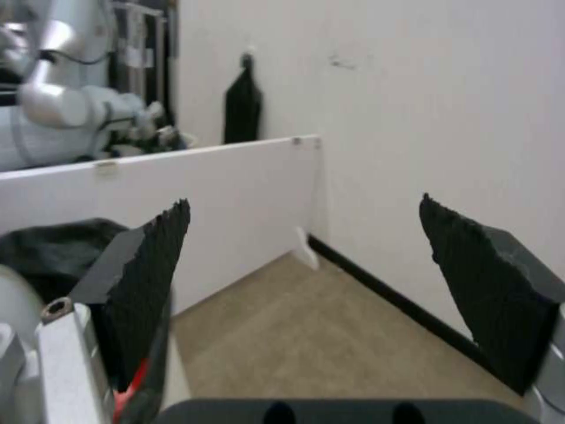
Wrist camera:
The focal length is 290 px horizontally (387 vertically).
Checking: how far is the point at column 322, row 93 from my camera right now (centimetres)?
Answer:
Approx. 124.1 centimetres
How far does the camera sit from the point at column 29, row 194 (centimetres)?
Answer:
Approx. 55.3 centimetres
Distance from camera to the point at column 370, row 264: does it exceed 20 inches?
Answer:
Yes
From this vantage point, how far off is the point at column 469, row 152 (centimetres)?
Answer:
Approx. 90.9 centimetres
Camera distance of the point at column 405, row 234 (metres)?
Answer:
Approx. 1.087 metres
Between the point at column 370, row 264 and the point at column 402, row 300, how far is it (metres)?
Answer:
Approx. 0.162 metres
